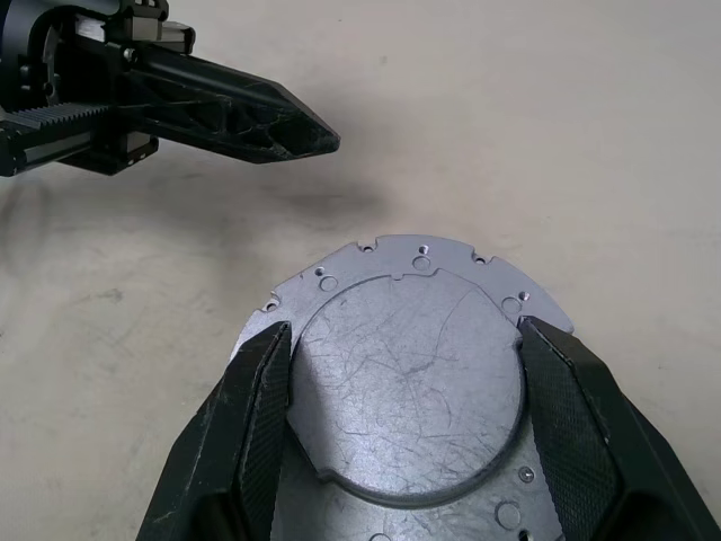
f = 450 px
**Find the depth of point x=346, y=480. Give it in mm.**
88 mm from the camera.

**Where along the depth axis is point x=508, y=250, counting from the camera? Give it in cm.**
Somewhere near 16.1 cm.

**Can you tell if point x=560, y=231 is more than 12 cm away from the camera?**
yes

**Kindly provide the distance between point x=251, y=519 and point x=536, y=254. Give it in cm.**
The distance is about 13.0 cm.

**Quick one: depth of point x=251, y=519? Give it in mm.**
The camera is 66 mm from point x=251, y=519.

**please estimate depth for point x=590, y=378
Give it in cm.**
The depth is 7.7 cm.

